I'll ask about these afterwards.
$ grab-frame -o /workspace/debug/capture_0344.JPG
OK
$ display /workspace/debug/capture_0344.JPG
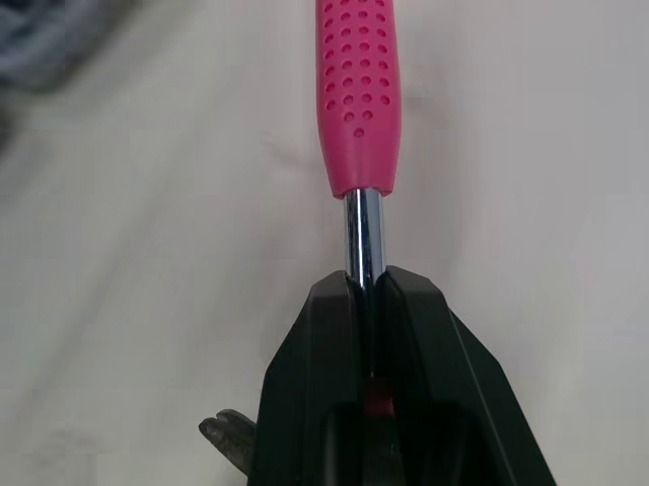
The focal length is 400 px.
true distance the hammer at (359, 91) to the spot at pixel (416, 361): 3 inches
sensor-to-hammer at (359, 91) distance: 4 inches
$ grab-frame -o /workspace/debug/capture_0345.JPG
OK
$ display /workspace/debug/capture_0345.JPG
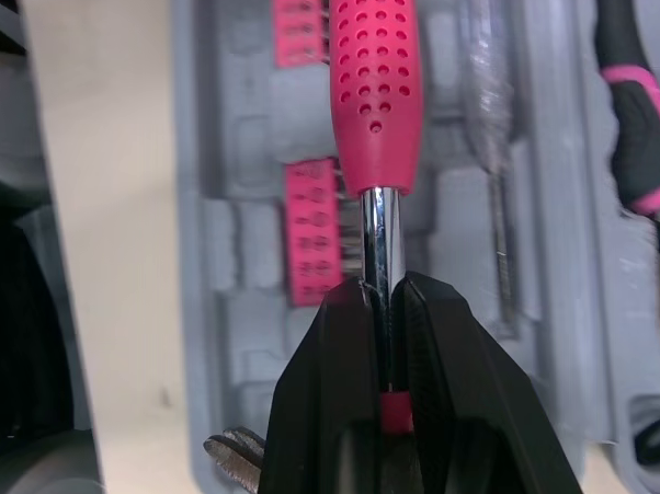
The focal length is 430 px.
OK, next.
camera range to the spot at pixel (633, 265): 5 inches
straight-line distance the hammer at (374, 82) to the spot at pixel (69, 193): 6 inches
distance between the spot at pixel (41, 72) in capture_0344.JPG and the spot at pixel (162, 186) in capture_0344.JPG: 3 inches
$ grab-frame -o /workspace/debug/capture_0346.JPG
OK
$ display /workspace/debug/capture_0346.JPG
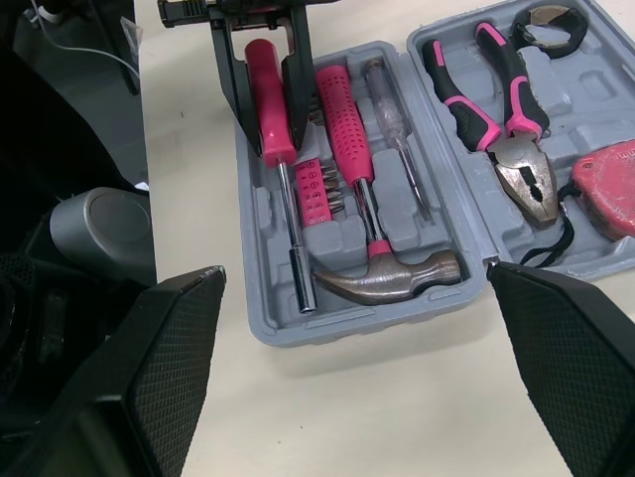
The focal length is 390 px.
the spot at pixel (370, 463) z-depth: 7 inches
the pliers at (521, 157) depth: 8 inches
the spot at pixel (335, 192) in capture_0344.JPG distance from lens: 4 inches
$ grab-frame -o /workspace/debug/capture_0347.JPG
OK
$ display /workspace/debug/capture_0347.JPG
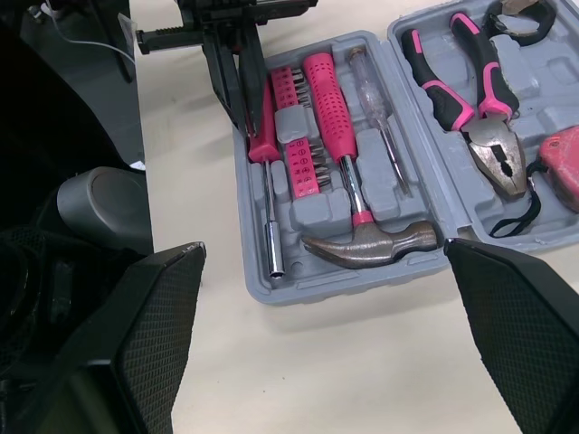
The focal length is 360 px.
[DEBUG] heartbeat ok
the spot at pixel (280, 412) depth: 8 inches
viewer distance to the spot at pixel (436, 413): 7 inches
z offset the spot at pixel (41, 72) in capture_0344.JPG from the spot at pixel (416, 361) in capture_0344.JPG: 4 inches
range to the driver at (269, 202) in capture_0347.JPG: 9 inches
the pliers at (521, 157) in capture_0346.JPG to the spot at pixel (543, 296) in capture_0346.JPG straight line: 6 inches
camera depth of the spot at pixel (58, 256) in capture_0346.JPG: 14 inches
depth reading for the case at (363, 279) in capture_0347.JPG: 7 inches
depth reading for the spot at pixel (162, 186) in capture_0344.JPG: 6 inches
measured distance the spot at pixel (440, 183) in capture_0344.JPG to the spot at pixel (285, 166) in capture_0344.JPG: 2 inches
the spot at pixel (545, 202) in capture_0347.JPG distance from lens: 8 inches
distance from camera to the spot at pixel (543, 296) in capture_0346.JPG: 3 inches
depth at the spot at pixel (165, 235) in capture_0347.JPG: 10 inches
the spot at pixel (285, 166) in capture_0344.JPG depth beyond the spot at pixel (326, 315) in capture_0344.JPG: 3 inches
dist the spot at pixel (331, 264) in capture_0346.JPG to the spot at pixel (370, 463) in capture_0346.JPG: 4 inches
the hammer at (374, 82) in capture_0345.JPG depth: 4 inches
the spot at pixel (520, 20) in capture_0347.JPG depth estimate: 10 inches
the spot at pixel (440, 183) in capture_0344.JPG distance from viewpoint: 5 inches
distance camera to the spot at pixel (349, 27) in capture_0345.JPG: 4 inches
